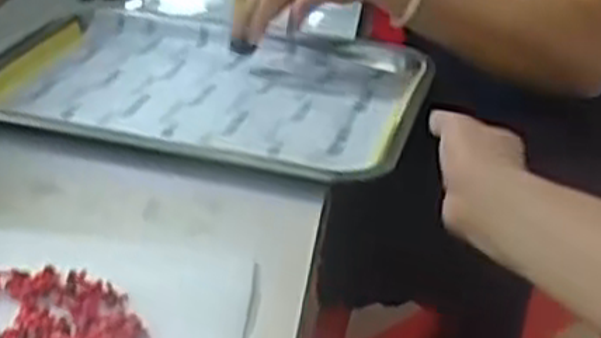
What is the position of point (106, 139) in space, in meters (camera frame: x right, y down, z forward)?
(-0.142, -0.022, 0.729)

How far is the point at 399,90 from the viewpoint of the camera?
867 mm

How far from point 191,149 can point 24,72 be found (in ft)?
0.76

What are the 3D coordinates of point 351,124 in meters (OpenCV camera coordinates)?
(0.040, -0.035, 0.784)

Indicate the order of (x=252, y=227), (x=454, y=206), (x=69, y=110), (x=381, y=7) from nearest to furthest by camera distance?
(x=454, y=206)
(x=252, y=227)
(x=69, y=110)
(x=381, y=7)

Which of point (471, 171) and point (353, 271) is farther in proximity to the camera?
point (353, 271)

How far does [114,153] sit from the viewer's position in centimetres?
71.5

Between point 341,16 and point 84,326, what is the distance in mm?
467

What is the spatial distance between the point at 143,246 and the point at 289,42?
346 millimetres

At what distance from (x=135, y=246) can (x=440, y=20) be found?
419 millimetres

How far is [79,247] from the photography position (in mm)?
605

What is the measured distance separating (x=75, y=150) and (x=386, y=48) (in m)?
0.34

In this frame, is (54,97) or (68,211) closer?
(68,211)

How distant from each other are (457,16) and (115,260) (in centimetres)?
44.8

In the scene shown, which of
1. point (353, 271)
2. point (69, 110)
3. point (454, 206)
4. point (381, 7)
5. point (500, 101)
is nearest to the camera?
point (454, 206)

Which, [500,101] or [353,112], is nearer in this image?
[353,112]

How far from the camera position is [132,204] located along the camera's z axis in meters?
0.65

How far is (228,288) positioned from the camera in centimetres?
59.3

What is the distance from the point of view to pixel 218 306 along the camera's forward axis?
572 mm

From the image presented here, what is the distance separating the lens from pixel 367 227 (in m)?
1.06

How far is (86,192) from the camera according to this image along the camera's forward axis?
65.7cm

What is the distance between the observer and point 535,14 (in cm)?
90.5

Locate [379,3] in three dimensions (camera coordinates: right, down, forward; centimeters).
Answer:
(7.1, -14.8, 90.4)
